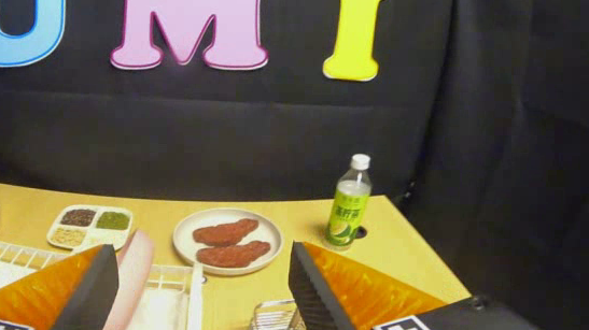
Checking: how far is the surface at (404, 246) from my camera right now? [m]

0.66 m

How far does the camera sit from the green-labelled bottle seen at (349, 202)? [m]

0.60 m

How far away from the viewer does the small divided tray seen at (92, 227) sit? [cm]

58 cm

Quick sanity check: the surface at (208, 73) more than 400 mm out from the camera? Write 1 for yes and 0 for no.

1

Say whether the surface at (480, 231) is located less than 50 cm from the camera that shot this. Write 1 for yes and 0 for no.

0

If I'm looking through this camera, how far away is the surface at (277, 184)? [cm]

89 cm

